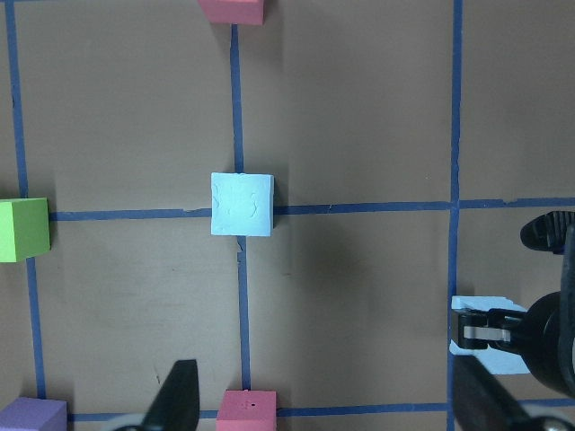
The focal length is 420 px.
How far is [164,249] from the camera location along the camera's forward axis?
0.471 meters

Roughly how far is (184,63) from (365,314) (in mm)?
345

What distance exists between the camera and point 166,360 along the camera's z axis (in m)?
0.484

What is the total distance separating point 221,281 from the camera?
475 millimetres

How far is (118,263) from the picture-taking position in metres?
0.473

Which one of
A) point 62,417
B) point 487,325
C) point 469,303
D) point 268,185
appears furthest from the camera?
point 62,417

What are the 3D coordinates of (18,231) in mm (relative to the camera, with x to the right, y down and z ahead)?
(-271, 14, 415)

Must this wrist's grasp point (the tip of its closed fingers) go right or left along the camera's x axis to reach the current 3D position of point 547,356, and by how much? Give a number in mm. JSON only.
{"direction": "right", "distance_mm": 156}

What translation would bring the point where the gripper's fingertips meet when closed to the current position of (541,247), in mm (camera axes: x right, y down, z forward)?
(166, -36, 135)

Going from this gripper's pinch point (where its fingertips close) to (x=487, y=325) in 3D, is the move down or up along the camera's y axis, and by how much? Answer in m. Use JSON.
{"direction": "down", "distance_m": 0.031}

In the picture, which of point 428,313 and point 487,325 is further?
point 428,313

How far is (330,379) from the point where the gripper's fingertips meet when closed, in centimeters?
35.4

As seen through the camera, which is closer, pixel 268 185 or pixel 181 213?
pixel 268 185

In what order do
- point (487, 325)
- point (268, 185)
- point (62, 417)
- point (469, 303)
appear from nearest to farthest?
point (487, 325) → point (268, 185) → point (469, 303) → point (62, 417)

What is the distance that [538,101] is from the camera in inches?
17.98

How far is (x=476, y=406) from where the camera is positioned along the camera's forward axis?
0.126 metres

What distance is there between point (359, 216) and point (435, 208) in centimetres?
8.5

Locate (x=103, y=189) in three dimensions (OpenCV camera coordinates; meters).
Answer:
(-0.207, -0.031, 0.464)

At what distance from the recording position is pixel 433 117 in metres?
0.458

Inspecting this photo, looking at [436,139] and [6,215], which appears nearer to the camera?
[6,215]

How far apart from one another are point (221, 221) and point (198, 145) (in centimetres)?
10.4

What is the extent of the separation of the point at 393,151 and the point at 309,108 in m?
0.105

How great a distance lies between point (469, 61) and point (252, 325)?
379 mm

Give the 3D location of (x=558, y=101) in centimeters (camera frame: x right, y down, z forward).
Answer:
(29.5, -12.7, 45.7)

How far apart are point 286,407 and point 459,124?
0.379 meters

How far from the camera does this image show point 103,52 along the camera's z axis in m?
0.450

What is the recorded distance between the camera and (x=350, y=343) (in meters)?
0.483
